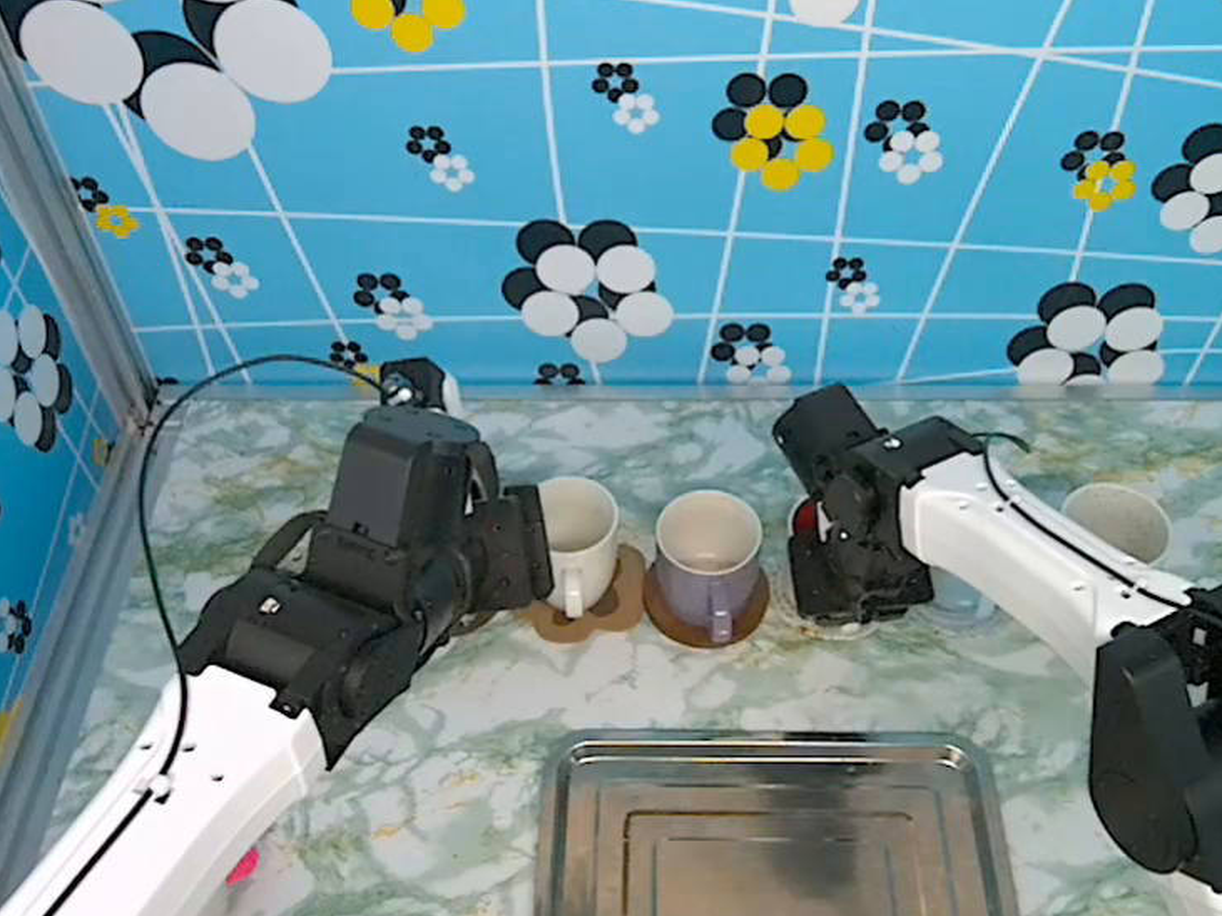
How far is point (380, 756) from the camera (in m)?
0.98
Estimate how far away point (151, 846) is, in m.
0.46
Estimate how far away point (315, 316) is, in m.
1.20
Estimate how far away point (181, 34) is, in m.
0.98
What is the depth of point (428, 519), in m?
0.59
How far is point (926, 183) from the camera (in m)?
1.09
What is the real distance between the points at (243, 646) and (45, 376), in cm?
72.0
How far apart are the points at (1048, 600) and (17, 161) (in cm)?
88.8
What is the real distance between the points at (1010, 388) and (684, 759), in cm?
55.6
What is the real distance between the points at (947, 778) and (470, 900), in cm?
37.6
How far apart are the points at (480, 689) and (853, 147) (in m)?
0.56
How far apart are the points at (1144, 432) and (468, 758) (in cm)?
71.6
